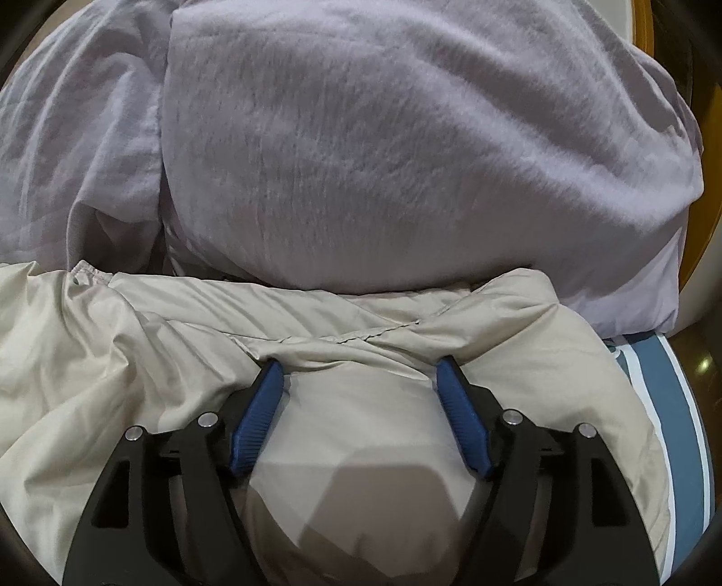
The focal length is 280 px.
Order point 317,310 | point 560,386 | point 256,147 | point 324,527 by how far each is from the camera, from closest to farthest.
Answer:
point 324,527 → point 560,386 → point 256,147 → point 317,310

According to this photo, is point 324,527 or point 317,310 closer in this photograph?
point 324,527

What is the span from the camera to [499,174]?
0.100m

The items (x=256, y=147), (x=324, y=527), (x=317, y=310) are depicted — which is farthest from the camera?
(x=317, y=310)

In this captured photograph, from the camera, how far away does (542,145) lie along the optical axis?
9.3cm

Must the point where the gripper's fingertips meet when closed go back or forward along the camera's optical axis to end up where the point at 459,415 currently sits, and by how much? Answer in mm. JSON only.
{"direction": "back", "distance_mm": 44}

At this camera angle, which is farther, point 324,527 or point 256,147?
point 256,147

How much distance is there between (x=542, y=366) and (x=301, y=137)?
5.55 inches

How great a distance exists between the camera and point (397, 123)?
0.093m

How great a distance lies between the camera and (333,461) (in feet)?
0.261

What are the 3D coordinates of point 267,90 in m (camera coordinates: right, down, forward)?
(-0.040, -0.090, 0.091)

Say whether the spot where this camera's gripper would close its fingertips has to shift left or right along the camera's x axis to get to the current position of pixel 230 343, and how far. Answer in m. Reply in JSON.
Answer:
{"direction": "left", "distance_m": 0.055}

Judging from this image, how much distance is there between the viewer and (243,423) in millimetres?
73

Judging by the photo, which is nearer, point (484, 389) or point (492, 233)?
point (484, 389)

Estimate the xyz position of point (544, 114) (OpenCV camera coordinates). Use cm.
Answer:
(8.6, -8.4, 8.5)

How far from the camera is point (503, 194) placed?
10.6 centimetres

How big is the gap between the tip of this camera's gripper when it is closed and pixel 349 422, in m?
0.038

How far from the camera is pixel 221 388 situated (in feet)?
0.294

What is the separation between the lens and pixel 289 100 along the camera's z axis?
9.3 cm

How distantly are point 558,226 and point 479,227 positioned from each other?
0.161ft

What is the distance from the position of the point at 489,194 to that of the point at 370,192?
54mm

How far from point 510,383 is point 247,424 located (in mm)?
100

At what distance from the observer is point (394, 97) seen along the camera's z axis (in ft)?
0.285

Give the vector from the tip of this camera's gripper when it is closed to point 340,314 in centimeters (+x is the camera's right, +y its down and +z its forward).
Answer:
(-1.0, -2.7, 1.1)

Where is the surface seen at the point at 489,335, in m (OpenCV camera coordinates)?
(0.056, 0.017, 0.107)

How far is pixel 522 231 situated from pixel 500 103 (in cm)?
6.5

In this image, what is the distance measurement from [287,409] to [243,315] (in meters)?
0.055
